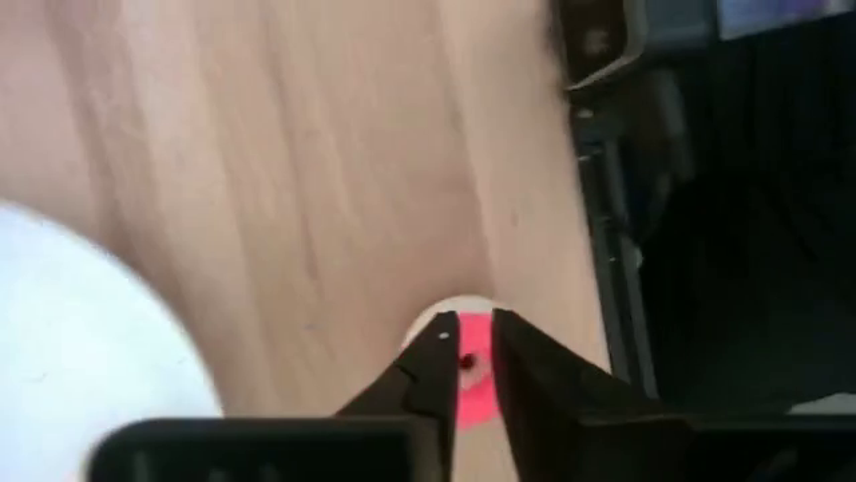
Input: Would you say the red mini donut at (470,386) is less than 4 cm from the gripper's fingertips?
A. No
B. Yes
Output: A. No
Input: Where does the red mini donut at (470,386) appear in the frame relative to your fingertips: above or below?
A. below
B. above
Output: A. below
